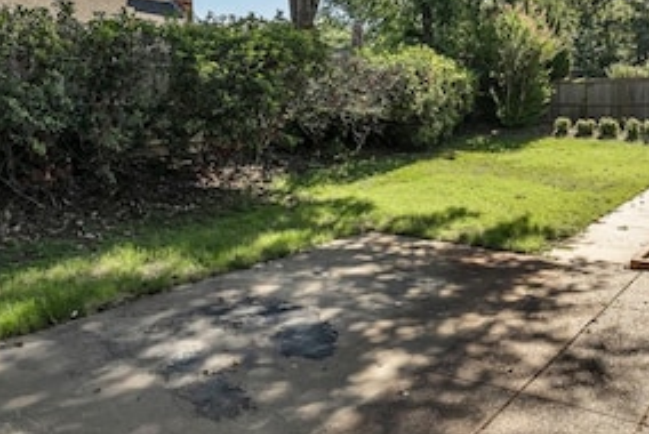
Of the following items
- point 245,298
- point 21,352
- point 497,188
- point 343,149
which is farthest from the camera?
point 343,149

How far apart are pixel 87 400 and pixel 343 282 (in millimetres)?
2314

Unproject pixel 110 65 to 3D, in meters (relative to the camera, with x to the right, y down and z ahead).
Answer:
(-2.11, -1.49, 5.89)

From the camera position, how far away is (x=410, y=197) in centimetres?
806

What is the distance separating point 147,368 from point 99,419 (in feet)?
1.72

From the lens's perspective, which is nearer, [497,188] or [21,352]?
[21,352]

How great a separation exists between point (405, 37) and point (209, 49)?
17.8 meters

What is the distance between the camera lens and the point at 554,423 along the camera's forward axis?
2.90m

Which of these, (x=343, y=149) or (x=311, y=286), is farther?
(x=343, y=149)

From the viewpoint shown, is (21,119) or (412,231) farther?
(412,231)

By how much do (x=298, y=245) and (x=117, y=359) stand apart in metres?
2.64

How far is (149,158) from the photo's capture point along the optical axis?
736 cm

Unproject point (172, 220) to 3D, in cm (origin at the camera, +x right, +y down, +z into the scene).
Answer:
(-157, 2, 638)

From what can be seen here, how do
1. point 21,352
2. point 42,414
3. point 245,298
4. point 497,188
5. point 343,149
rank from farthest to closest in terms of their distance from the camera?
1. point 343,149
2. point 497,188
3. point 245,298
4. point 21,352
5. point 42,414

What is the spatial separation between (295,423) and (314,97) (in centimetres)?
733

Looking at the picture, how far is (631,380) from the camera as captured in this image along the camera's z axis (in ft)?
11.1

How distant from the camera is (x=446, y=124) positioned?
46.9 feet

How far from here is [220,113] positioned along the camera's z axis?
6.92 meters

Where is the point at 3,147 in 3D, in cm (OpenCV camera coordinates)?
(-299, -64, 550)

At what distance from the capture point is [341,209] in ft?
24.2

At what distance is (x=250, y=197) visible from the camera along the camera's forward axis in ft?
25.3

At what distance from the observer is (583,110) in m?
19.5

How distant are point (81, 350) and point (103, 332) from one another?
27 cm
